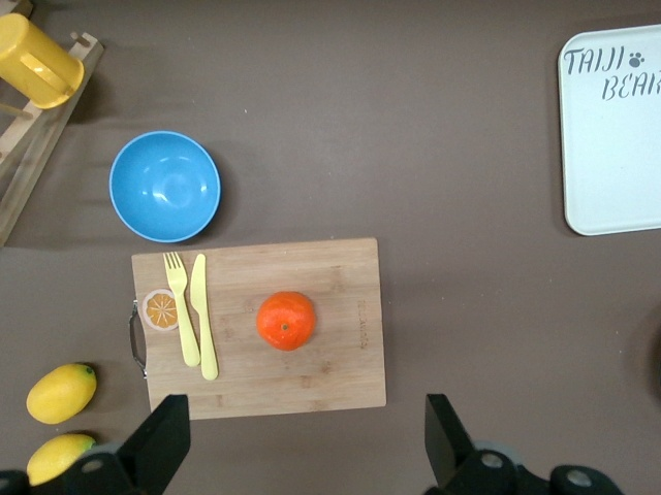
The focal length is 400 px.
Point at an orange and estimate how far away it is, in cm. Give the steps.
Location: (285, 317)
Endpoints: (256, 321), (315, 321)
Size in pixels = 315 − 256 = 59 px
True size ≈ 7.1 cm
Depth = focal length × true size / size in pixels = 400 × 7.1 / 59 = 48.1 cm
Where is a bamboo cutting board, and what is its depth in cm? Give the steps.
Location: (336, 371)
Endpoints: (144, 337), (381, 322)
Size in pixels = √((381 − 144)² + (337 − 322)²) = 237 px
True size ≈ 31.9 cm
Depth = focal length × true size / size in pixels = 400 × 31.9 / 237 = 53.8 cm
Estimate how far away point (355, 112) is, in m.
0.523
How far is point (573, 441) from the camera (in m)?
0.572
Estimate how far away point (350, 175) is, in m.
0.531
